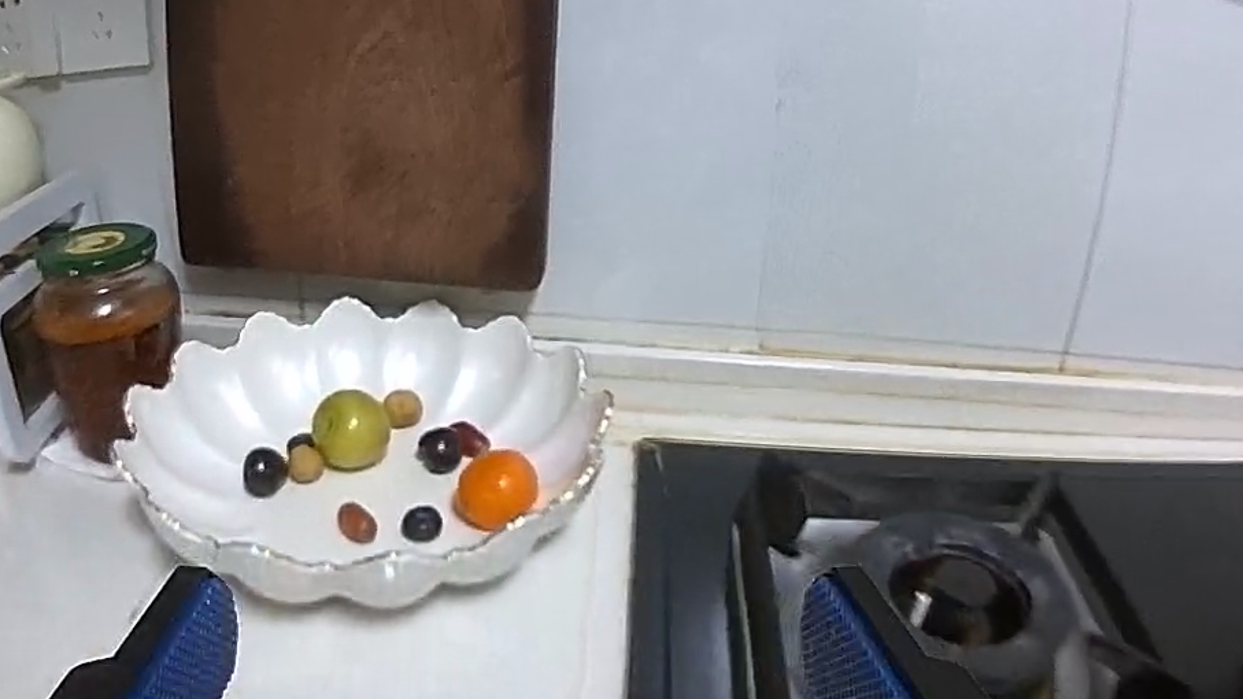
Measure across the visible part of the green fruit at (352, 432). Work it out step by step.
Real span ~ 5.0 cm
Opposite edges: (337, 390), (366, 468)
Span in pixels = sqrt((366 - 337)**2 + (468 - 390)**2) = 83 px
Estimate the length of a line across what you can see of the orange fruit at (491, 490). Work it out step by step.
Real span ~ 4.9 cm
Opposite edges: (456, 512), (532, 465)
Span in pixels = sqrt((532 - 456)**2 + (512 - 465)**2) = 89 px
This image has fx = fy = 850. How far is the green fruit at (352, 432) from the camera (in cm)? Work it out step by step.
Depth = focal length * real span / span in pixels = 850 * 5.0 / 83 = 51.2 cm
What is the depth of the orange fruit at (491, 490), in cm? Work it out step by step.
Depth = focal length * real span / span in pixels = 850 * 4.9 / 89 = 46.8 cm
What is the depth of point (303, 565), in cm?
35.2
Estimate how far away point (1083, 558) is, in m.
0.36
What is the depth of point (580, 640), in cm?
39.8
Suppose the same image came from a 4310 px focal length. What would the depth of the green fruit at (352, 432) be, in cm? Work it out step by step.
Depth = focal length * real span / span in pixels = 4310 * 5.0 / 83 = 259.6 cm
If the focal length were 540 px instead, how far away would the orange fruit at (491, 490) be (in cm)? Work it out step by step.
Depth = focal length * real span / span in pixels = 540 * 4.9 / 89 = 29.7 cm
